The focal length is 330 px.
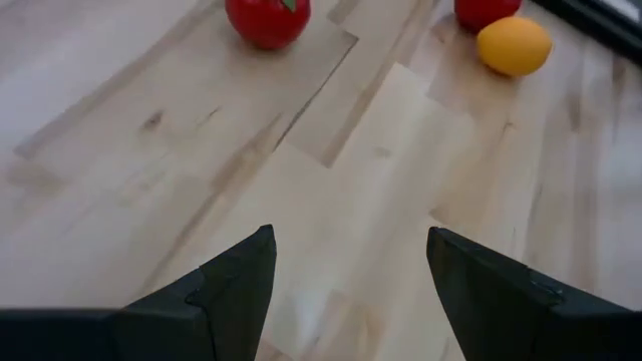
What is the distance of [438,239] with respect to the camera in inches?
3.84

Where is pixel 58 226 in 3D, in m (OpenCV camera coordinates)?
(-0.157, 0.025, 0.190)

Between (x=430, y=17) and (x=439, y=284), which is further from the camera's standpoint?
(x=430, y=17)

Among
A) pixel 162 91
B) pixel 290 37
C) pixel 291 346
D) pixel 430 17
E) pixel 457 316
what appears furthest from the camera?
pixel 430 17

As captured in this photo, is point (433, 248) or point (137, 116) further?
point (137, 116)

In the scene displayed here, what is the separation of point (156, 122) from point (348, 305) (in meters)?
0.187

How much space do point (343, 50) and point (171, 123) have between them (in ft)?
0.584

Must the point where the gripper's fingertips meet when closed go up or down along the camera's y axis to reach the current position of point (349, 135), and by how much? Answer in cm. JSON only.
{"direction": "up", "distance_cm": 5.9}

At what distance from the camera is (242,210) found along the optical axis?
224 mm

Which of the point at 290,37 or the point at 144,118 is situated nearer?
the point at 144,118

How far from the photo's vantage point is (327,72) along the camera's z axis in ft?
0.990

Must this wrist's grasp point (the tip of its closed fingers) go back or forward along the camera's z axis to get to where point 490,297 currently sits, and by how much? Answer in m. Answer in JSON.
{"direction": "back", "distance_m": 0.037}

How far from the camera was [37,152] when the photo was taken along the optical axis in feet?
0.669

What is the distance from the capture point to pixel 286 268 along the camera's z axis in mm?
215

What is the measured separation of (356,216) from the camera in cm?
24.6

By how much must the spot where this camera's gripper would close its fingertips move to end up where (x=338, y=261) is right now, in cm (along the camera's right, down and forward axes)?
(0.0, 3.5, 11.7)

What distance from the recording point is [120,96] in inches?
9.29

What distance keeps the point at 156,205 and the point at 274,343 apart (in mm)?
115

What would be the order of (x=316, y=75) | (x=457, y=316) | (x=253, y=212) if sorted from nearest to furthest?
1. (x=457, y=316)
2. (x=253, y=212)
3. (x=316, y=75)

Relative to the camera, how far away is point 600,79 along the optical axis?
0.430 meters

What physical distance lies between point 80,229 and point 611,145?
517 millimetres

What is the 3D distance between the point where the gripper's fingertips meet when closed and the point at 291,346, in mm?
122

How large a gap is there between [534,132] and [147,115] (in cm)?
37.0

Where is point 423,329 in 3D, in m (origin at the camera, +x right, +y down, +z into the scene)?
(0.069, 0.100, 0.223)

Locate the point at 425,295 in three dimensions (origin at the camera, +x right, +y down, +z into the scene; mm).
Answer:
(73, 80, 233)

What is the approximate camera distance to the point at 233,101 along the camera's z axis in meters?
0.260

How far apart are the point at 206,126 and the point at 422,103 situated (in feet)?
0.665
